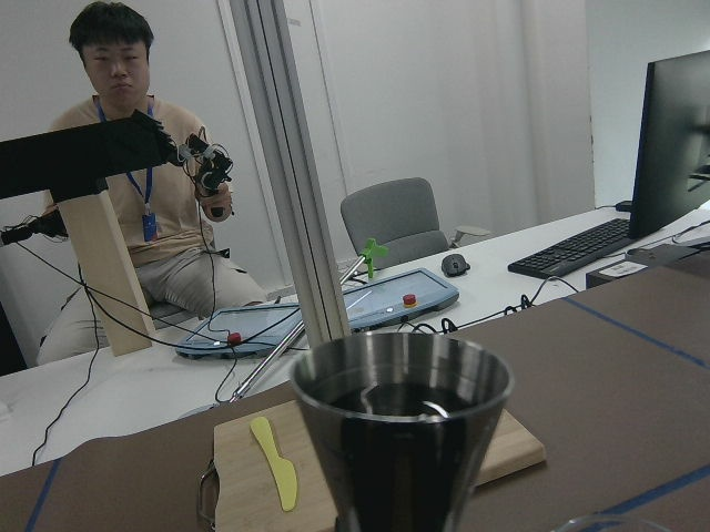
1. Estimate the distance between the camera and the point at (257,329). Give it in meters. Reply in plain English.
The distance from the camera to the point at (257,329) comes out to 1.19 m.
2. what is distance of the point at (274,171) to the camera
Give it in meters. Reply in plain English.
In this image, the depth of the point at (274,171) is roughly 0.66 m.
3. Is the point at (354,144) nearer to the camera than the point at (473,515), or the other way round? Reply in plain English.
In this photo, of the point at (473,515) and the point at (354,144), the one closer to the camera is the point at (473,515).
4. Camera-to-point at (213,70) range (meters)? Reply in plain English.
The z-distance from the camera to the point at (213,70) is 2.39 m.
